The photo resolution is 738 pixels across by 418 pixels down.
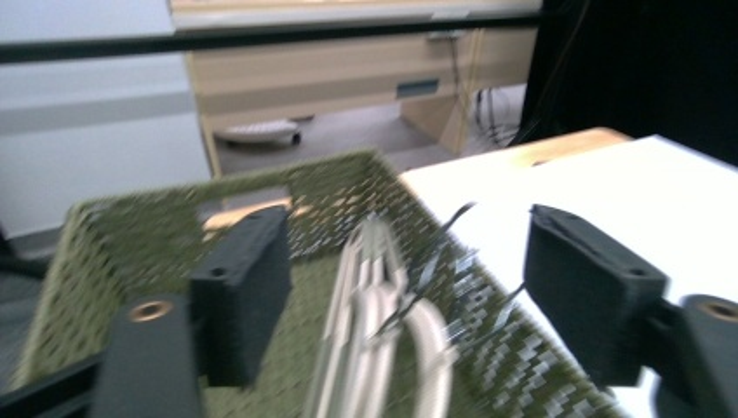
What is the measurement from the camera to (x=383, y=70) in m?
1.55

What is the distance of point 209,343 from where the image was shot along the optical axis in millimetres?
72

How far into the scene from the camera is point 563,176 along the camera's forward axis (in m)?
0.58

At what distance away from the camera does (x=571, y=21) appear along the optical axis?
1369 mm

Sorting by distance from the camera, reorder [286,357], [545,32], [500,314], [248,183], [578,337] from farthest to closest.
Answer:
[545,32] > [248,183] > [286,357] > [500,314] > [578,337]

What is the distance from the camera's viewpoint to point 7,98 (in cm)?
105.6

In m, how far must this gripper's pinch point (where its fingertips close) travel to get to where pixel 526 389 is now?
0.18

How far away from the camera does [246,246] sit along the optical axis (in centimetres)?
8.1

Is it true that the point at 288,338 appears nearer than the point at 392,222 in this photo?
Yes

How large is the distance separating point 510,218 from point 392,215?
208mm

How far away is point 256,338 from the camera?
0.08m

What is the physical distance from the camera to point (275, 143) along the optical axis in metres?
2.02

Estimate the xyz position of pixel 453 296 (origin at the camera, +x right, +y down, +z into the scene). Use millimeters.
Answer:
(63, 66, 285)

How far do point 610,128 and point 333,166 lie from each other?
1421 mm

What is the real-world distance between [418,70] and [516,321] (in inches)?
61.23

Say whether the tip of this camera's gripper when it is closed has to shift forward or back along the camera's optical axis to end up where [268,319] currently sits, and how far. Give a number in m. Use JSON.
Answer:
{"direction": "back", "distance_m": 0.027}

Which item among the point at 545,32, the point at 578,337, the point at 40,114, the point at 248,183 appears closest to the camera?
the point at 578,337

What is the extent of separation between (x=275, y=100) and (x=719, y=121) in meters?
1.40

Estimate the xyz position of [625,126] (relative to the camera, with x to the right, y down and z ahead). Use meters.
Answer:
(0.915, -0.296, 1.339)

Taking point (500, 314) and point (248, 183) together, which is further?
point (248, 183)

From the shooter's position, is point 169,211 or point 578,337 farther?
point 169,211

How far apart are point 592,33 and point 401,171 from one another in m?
0.92

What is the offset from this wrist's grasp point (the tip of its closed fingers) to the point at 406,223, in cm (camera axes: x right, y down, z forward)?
(2.3, 0.5, 21.9)

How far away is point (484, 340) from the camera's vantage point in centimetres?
25.8

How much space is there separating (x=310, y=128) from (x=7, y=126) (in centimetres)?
133.3

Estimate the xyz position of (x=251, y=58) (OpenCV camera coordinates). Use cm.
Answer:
(-41.2, -52.7, 131.5)

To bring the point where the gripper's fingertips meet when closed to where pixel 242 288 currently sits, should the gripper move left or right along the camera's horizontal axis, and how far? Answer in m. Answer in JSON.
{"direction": "left", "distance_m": 0.034}
